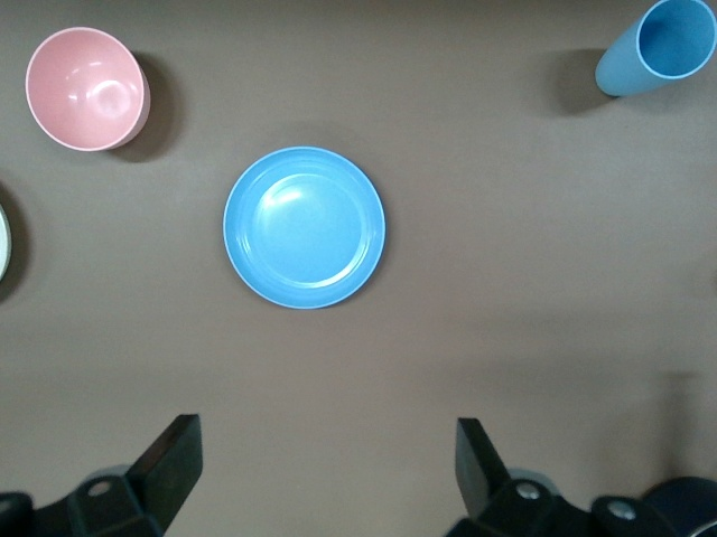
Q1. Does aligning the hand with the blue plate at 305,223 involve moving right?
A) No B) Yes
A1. A) No

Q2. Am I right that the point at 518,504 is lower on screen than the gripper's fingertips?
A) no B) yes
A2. B) yes

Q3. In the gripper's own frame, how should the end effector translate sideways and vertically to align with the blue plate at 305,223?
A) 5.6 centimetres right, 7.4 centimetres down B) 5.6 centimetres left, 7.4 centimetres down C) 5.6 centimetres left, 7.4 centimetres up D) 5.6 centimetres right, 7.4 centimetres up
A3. C) 5.6 centimetres left, 7.4 centimetres up

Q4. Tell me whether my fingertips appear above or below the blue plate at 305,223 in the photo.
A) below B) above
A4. A) below

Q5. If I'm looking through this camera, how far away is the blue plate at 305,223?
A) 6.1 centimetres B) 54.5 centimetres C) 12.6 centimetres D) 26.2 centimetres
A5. B) 54.5 centimetres

